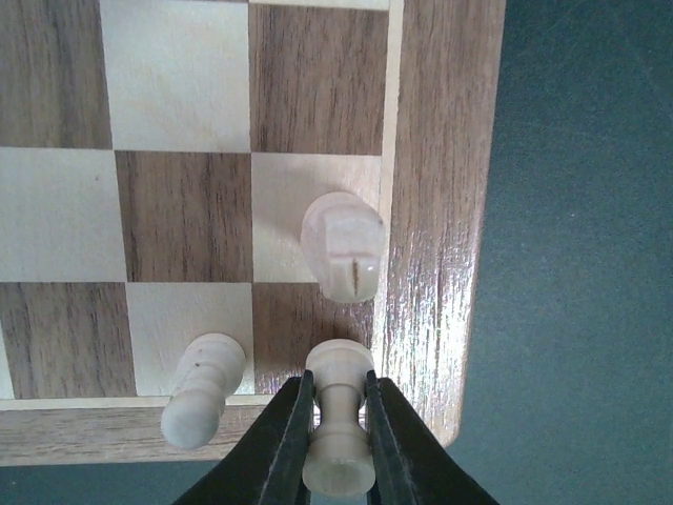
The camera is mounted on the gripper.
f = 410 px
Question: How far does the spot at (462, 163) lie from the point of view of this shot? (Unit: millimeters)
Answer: 97 millimeters

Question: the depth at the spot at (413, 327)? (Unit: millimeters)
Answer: 107 millimeters

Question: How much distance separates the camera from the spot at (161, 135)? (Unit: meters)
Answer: 0.090 meters

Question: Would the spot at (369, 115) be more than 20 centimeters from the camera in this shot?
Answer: no

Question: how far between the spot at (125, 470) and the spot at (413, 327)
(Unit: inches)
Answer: 4.4 inches

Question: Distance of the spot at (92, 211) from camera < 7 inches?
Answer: yes

